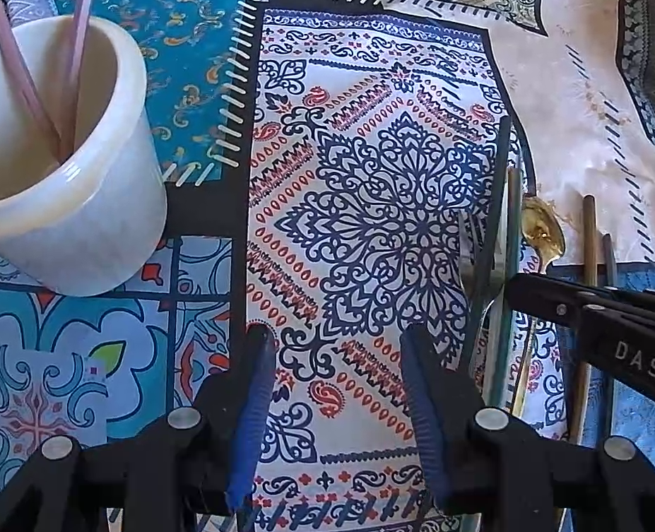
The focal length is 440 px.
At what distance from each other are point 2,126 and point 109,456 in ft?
0.459

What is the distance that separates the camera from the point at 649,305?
0.158m

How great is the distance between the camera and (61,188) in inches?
4.07

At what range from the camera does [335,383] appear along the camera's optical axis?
192mm

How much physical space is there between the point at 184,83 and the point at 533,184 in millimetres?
222

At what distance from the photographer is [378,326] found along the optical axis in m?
0.204

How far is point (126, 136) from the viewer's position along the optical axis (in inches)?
4.60

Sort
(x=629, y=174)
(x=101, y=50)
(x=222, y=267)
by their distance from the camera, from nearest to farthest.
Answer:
(x=101, y=50), (x=222, y=267), (x=629, y=174)

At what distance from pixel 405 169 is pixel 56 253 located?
0.179 m

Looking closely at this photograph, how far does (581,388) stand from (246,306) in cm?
18.5

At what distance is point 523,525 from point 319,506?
14.0 centimetres

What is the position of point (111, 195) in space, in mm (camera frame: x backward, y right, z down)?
(-128, -70, -22)

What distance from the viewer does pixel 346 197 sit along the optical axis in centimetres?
22.3

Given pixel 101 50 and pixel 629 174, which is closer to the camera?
pixel 101 50

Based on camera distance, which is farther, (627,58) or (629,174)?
(627,58)

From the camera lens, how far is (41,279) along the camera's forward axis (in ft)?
0.503

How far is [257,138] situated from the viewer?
223mm

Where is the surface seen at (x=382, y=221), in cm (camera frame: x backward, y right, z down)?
(-22.1, 2.8, -2.3)

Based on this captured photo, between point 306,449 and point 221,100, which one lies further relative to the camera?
point 221,100

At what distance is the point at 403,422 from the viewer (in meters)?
0.191

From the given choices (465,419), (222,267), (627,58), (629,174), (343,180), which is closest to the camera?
(465,419)

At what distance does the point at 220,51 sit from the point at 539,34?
272 millimetres

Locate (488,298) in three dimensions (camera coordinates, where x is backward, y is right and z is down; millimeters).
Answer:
(-207, 80, 17)
